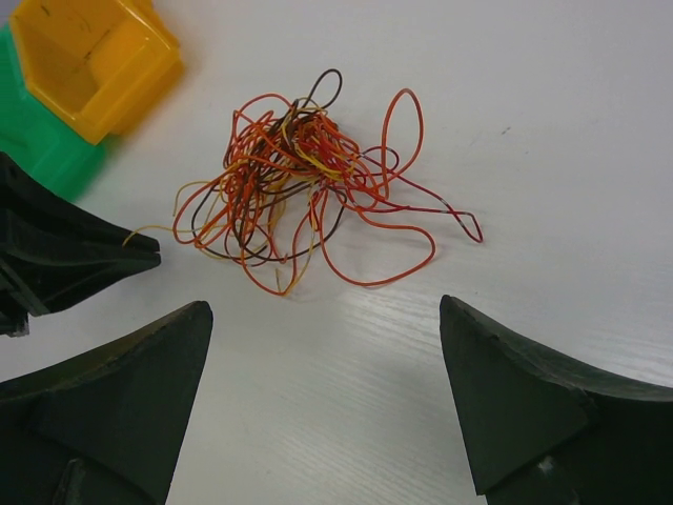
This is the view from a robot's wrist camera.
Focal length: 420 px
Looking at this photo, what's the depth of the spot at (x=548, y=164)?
approx. 22.3 cm

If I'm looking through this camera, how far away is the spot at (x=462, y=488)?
approx. 20.1 cm

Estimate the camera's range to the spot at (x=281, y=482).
approx. 24.4 cm

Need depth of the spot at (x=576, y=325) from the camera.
approx. 19.8 cm

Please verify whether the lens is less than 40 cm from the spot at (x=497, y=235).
yes

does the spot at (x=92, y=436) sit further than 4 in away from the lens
no

